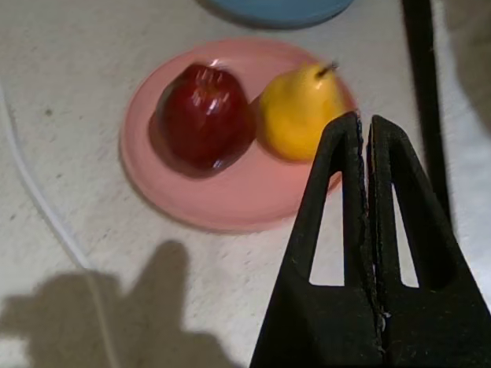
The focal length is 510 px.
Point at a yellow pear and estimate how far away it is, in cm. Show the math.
Location: (301, 102)
Opposite edges: (262, 125), (344, 103)
Size in pixels = √((344 - 262)² + (125 - 103)²) = 85 px
Physical size ≈ 6.5 cm
Depth = focal length · physical size / size in pixels = 510 · 6.5 / 85 = 39.0 cm
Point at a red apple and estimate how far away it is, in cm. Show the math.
Location: (203, 112)
Opposite edges: (173, 81), (239, 156)
Size in pixels = √((239 - 173)² + (156 - 81)²) = 100 px
Physical size ≈ 7.0 cm
Depth = focal length · physical size / size in pixels = 510 · 7.0 / 100 = 35.7 cm
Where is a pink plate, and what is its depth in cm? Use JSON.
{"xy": [241, 200], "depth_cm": 38.3}
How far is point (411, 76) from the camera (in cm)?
46.9
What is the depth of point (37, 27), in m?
0.47
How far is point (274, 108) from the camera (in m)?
0.38
